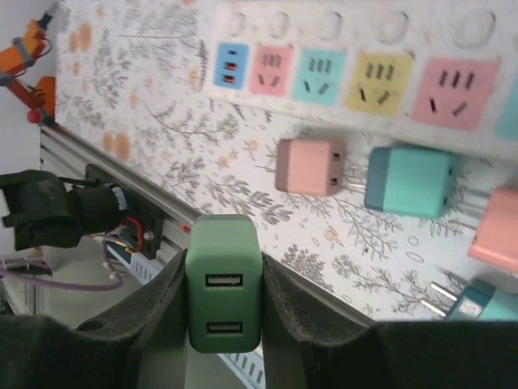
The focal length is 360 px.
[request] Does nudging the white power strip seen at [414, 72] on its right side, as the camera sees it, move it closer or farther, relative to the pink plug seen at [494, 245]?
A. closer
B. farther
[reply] B. farther
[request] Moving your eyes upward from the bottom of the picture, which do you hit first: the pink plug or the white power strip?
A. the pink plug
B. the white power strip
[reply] A. the pink plug
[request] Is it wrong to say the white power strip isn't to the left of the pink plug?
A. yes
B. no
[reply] A. yes
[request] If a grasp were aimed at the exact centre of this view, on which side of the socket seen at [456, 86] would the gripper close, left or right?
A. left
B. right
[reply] A. left
